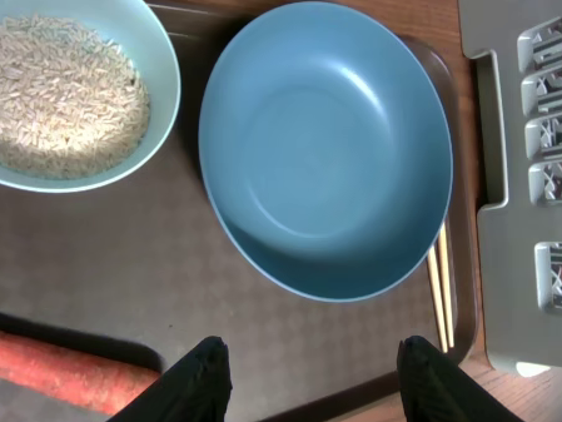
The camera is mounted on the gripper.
Operator: depth from camera for point (371, 246)
Measure in inches. Leave out the unit.
Robot: 12.3
Operator: Camera-to-point (533, 16) range in inches? Leave out the unit.
Robot: 13.1
Operator: Is the separation between point (407, 202) and the camera under 8.1 inches? (Y/N)
Robot: N
Operator: Now find how far point (89, 187) is from point (548, 286). Measure in inches. Leave out the unit.
Robot: 14.5
Operator: What depth would a depth sensor at the camera report for point (26, 164) in inches? Leave out the unit.
Robot: 8.7
Operator: Can you tell if point (89, 187) is closer to the camera than point (357, 324)? (Y/N)
Robot: Y
Operator: Distance, point (26, 164) to point (357, 324) in inches? Leave out the unit.
Robot: 9.9
